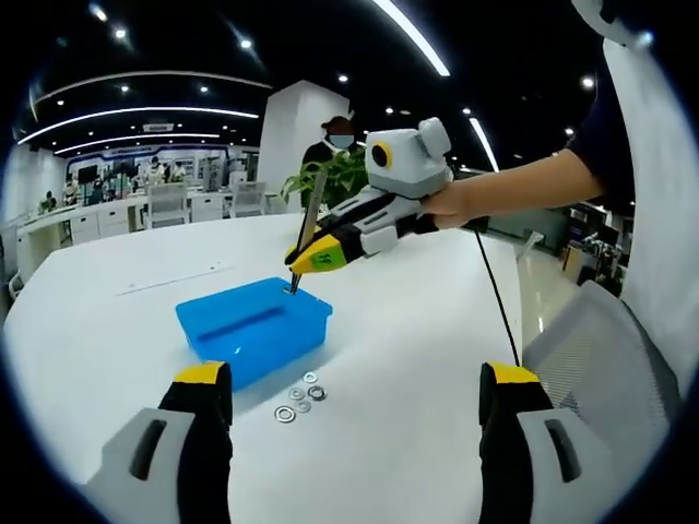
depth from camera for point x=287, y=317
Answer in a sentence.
The distance from the camera to point x=287, y=317 is 0.330 meters.
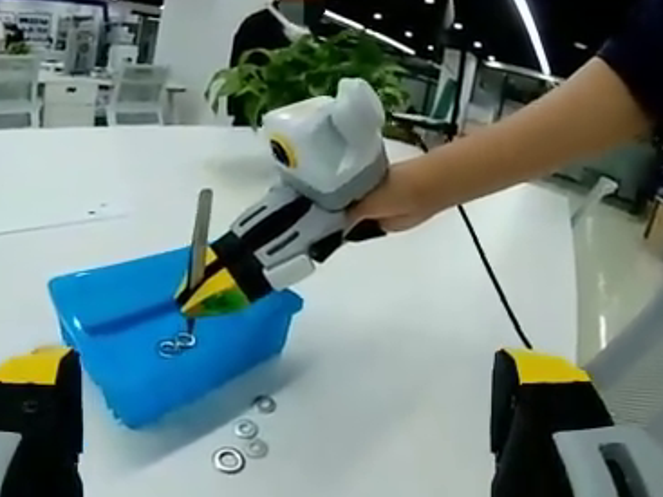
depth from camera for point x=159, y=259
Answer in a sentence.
The distance from the camera to point x=159, y=259 is 0.308 meters.
